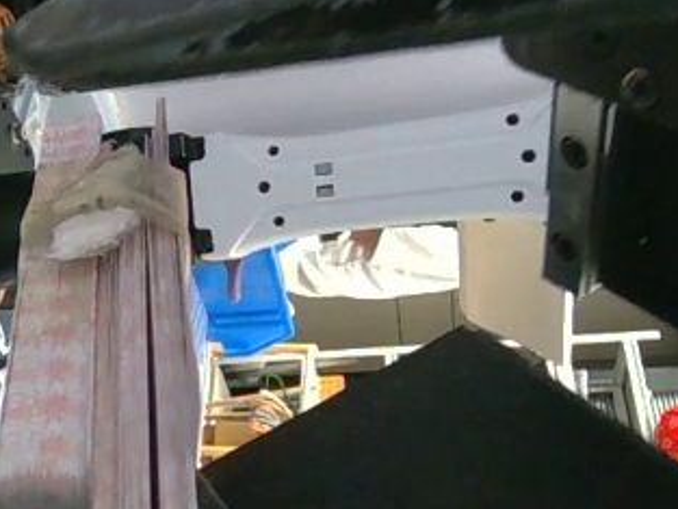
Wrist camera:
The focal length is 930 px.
(1) Give the depth of point <518, 397> relative to the camera. Answer in a sentence.
Solution: Point <518, 397> lies at roughly 0.180 meters from the camera.
(2) Of point <345, 427> and point <128, 449>, which sits deeper in the scene? Answer in a sentence.
Solution: Seen from the camera, of point <345, 427> and point <128, 449> the further one is point <345, 427>.
(3) Let me check the distance from point <9, 475> to point <122, 61>. Answer in a sentence.
Solution: The distance separating point <9, 475> and point <122, 61> is roughly 0.046 meters.
(4) What's the distance from my viewpoint to point <9, 475>? Answer in a sentence.
Solution: Point <9, 475> is at a depth of 0.082 meters.
(5) Is point <122, 61> nearer the camera than point <447, 347>, or is it the reverse? Answer in a sentence.
Solution: Of point <122, 61> and point <447, 347>, the camera is closer to point <122, 61>.
